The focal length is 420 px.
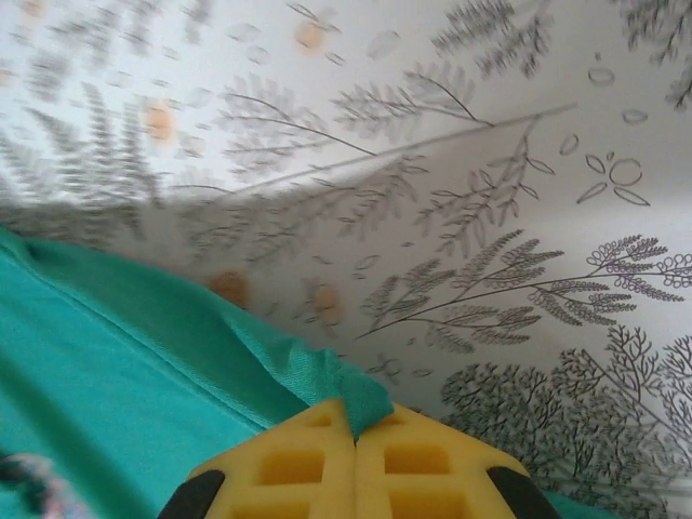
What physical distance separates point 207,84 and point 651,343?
7.24 inches

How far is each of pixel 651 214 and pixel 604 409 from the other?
2.43 inches

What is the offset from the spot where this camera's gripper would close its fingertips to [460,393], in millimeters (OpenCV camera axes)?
(38, 11, 55)

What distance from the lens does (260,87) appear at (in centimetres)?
16.3

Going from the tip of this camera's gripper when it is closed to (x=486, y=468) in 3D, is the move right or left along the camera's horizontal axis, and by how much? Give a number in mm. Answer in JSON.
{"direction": "right", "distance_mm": 19}

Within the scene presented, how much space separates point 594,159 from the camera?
0.414ft

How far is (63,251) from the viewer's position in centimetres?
19.7

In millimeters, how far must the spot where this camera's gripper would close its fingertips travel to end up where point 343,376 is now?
11

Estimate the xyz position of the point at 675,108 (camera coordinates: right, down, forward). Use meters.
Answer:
(0.092, -0.042, 0.118)

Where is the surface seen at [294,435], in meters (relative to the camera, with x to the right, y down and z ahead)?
(-0.010, 0.031, 0.074)

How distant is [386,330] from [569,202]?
0.074m

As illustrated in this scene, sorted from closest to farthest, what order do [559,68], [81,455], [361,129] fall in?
[559,68] < [361,129] < [81,455]

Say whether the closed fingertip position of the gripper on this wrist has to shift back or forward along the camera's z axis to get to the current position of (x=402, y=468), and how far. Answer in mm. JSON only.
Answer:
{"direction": "back", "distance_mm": 21}

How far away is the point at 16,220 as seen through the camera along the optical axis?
0.223 m

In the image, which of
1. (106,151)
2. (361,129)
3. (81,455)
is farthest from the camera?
(81,455)

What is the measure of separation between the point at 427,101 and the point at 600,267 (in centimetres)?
7.7

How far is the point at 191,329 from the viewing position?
6.52 inches

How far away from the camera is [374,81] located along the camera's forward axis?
14.7 cm

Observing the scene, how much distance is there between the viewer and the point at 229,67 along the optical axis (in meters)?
0.167

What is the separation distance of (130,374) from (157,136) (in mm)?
112

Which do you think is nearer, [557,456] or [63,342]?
[557,456]

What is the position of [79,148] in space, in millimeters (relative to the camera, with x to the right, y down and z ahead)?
(-130, -53, 201)

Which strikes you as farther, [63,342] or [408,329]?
[63,342]

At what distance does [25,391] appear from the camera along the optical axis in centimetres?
22.5

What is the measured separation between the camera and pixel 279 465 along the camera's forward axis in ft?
0.235

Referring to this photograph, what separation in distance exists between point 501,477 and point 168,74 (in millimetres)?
189

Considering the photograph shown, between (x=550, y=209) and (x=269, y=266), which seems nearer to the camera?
(x=550, y=209)
